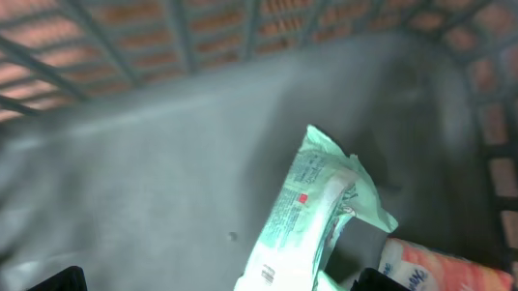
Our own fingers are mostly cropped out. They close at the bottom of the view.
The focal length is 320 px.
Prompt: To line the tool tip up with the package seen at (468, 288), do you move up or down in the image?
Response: down

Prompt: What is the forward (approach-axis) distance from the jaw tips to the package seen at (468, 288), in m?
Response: 0.075m

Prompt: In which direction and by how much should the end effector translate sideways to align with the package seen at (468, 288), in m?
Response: 0.159m to the right

